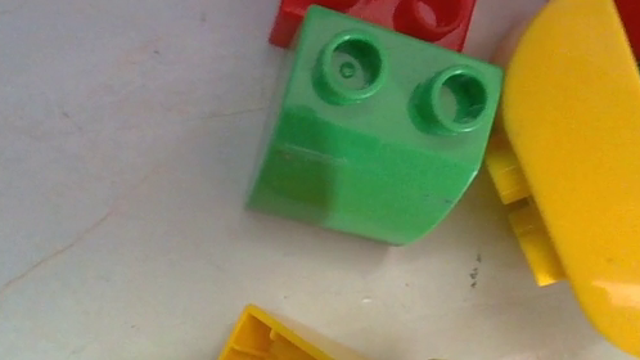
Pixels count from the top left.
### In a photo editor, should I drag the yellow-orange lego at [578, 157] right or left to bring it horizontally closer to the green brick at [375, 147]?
Left

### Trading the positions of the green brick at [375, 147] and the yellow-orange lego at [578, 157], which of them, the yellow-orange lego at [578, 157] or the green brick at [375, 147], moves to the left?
The yellow-orange lego

